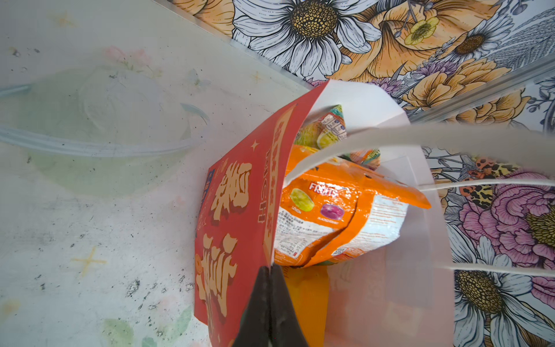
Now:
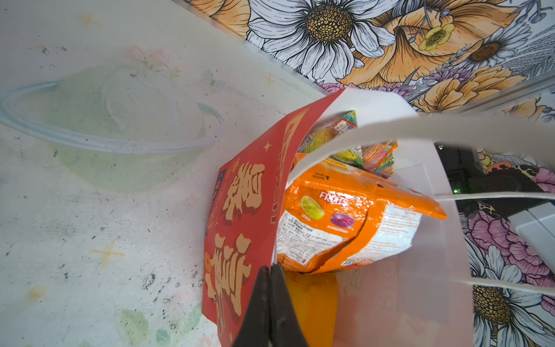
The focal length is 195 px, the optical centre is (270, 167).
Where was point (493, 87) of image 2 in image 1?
[480, 79]
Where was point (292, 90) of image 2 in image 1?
[281, 88]
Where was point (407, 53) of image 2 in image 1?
[394, 48]
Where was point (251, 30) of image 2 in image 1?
[236, 29]
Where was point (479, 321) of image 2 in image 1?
[472, 311]
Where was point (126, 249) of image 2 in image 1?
[108, 256]
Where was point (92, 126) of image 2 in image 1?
[69, 130]
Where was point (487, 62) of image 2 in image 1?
[472, 54]
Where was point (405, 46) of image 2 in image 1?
[391, 41]
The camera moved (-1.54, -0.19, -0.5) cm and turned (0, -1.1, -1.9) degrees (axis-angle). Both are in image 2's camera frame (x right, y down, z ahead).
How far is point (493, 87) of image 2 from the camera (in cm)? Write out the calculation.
Same point in image 1: (480, 79)
Lens distortion: small, but non-square pixels can throw off triangulation
Depth by eye ≈ 57.0 cm
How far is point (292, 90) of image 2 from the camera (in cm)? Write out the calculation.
Same point in image 1: (281, 88)
Lens distortion: small, but non-square pixels can throw off triangulation
Depth by eye ≈ 51.1 cm
